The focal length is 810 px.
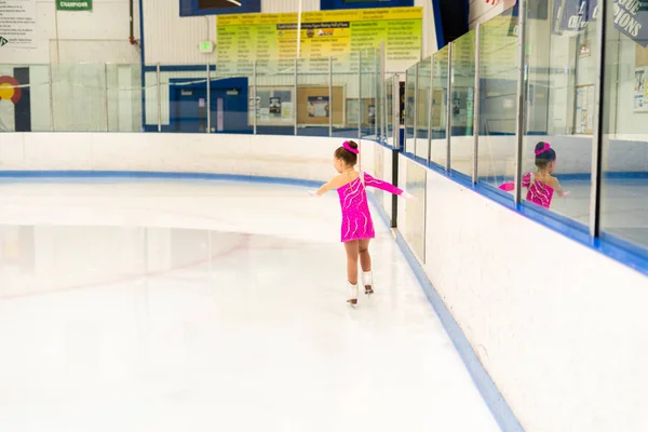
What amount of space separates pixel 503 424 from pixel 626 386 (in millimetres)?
1302

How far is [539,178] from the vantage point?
2994 millimetres

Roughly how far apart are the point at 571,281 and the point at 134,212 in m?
8.55

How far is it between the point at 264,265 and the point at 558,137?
12.8 feet

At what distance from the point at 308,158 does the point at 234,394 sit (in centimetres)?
1068

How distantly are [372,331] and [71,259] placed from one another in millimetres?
3294

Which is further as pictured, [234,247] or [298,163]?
[298,163]

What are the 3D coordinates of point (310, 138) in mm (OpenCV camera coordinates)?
(-231, -1321, 13867)

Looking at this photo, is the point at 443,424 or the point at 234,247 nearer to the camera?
the point at 443,424

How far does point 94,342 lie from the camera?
423 cm

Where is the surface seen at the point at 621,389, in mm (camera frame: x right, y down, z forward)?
(636, 370, 1731)

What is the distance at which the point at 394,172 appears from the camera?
8.15m

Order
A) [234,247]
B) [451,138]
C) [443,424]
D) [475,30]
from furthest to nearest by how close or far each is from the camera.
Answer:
[234,247]
[451,138]
[475,30]
[443,424]

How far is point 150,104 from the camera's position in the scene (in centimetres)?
1524

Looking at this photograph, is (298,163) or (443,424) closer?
(443,424)

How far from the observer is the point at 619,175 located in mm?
2354

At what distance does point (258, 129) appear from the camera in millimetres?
14594

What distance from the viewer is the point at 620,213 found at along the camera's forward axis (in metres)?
2.23

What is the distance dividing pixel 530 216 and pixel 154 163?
13.6m

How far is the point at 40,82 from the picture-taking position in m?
15.3

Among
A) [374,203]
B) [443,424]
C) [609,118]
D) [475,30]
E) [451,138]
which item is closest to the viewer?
[609,118]

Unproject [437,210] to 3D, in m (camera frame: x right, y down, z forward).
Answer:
(0.70, -0.04, 4.96)

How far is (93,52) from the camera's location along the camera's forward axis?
18.8 meters
